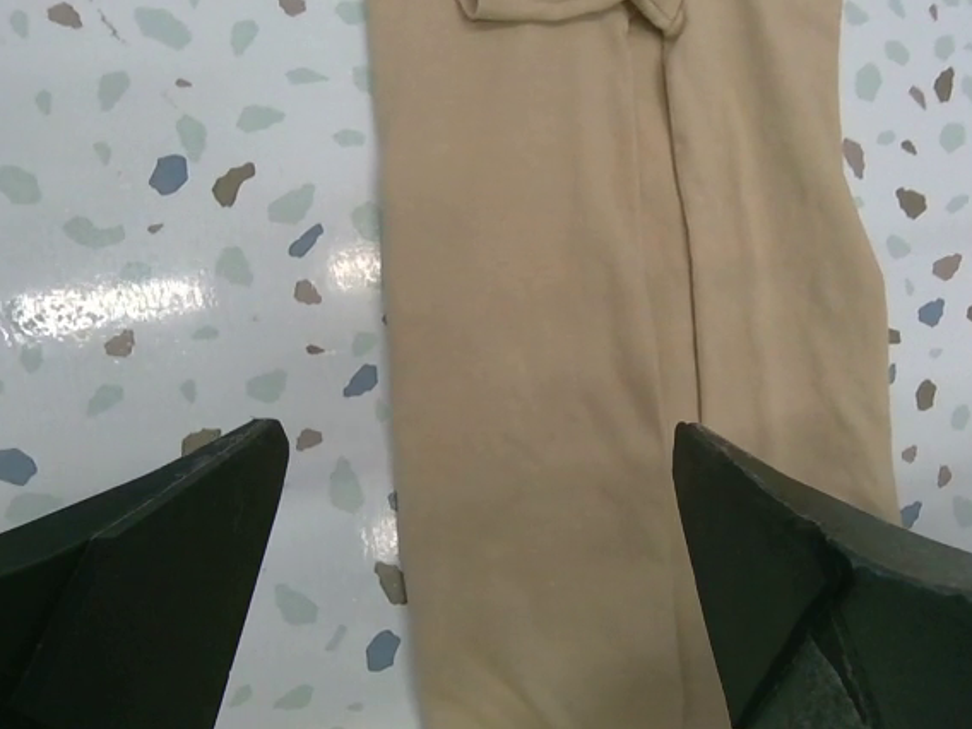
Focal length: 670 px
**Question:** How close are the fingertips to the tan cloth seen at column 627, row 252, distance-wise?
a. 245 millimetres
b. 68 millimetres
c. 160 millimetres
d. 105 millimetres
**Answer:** c. 160 millimetres

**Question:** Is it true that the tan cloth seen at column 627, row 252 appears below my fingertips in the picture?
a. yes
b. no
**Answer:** b. no

